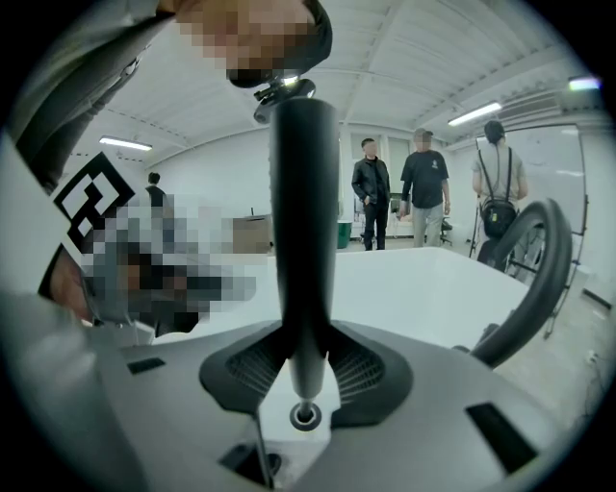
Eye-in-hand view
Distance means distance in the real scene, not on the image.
* **d(the spot at pixel (350, 306), the spot at pixel (190, 186)):** 4.0 metres.
* **the spot at pixel (237, 228) depth beyond the spot at pixel (350, 306):** 1.8 metres.
* **lens-to-spot at pixel (362, 243) distance:** 2.9 metres.
